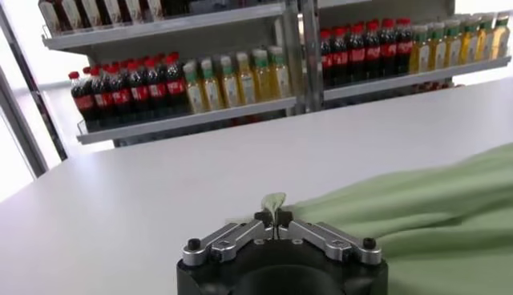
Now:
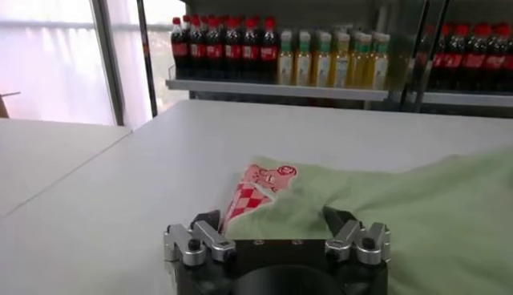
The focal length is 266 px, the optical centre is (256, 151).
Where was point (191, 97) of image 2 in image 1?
[116, 145]
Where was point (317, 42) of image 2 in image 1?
[219, 67]
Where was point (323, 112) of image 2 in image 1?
[211, 135]
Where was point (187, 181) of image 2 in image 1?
[36, 249]
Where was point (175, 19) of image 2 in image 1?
[72, 74]
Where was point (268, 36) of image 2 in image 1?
[170, 71]
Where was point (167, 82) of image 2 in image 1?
[79, 137]
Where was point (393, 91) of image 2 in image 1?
[300, 96]
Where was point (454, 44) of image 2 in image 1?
[337, 44]
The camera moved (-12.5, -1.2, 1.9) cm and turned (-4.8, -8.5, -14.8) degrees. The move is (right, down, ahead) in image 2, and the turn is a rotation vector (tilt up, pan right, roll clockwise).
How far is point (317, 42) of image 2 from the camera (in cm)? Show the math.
In image 1: (219, 67)
Lens distortion: small
Corrected for the turn = (219, 67) rotated by (4.8, 8.5, 14.8) degrees = (284, 41)
Parallax in x = 284 - 317 = -33 px
Pixels from centre = 284 - 256 = 28 px
Depth = (focal length × move right - pixels from centre × move ahead) / parallax = (266 × (-12.5) - 28 × 1.9) / (-33) = (-3325 - 53.2) / (-33) = -3378.2 / (-33) = 102.4 cm
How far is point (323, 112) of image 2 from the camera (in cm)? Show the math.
In image 1: (211, 135)
Lens distortion: small
Corrected for the turn = (211, 135) rotated by (4.8, 8.5, 14.8) degrees = (259, 107)
Parallax in x = 259 - 323 = -64 px
Pixels from centre = 259 - 256 = 3 px
Depth = (focal length × move right - pixels from centre × move ahead) / parallax = (266 × (-12.5) - 3 × 1.9) / (-64) = (-3325 - 5.7) / (-64) = -3330.7 / (-64) = 52.0 cm
